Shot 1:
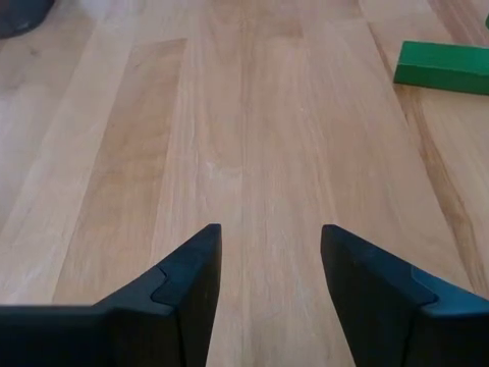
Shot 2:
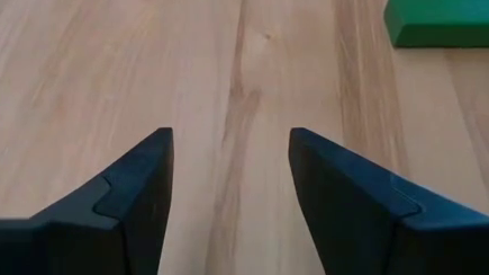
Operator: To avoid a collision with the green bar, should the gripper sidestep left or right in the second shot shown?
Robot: left
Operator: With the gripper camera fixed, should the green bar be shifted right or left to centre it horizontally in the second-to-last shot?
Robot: left
